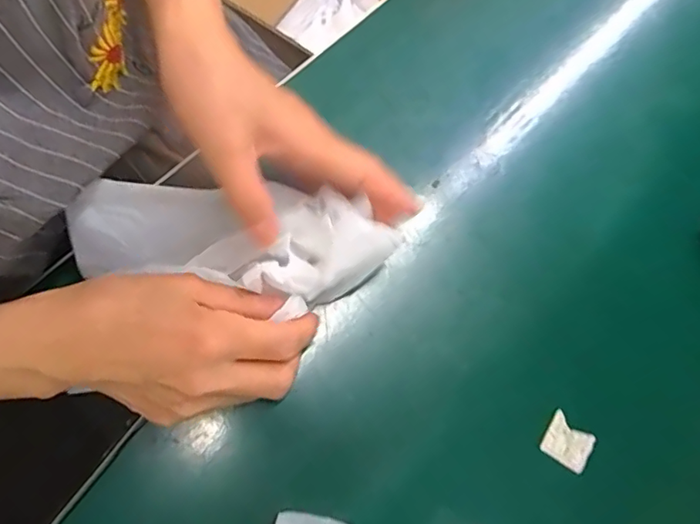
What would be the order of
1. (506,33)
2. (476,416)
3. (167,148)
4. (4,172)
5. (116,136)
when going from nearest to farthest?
1. (4,172)
2. (116,136)
3. (167,148)
4. (506,33)
5. (476,416)

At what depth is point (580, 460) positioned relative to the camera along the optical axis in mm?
334

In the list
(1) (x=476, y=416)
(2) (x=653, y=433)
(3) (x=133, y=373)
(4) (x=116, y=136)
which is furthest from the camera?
(1) (x=476, y=416)

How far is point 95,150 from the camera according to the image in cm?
26.7

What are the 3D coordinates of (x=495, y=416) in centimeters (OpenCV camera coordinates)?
(18.7, 19.9, 68.2)

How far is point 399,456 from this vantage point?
2.175 feet

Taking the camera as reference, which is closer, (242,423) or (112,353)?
(112,353)

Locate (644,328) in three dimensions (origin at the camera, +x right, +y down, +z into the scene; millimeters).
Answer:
(330, 75, 593)

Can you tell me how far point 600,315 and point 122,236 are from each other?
546mm

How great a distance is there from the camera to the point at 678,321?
0.556 meters

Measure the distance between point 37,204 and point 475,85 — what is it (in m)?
0.294

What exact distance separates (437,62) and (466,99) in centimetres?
3.4

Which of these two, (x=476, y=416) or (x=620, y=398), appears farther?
(x=476, y=416)

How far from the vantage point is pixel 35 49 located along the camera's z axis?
227 millimetres

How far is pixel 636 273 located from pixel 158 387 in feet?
1.803

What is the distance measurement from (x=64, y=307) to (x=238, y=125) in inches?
4.65

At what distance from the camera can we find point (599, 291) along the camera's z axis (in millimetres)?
637

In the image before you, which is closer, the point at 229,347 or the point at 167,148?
the point at 229,347

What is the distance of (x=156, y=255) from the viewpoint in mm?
296

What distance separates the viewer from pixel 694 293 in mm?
552

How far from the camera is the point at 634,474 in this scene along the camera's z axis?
0.569 m

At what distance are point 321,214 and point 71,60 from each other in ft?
0.463

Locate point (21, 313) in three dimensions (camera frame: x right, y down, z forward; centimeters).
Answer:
(-15.3, 2.4, 24.6)
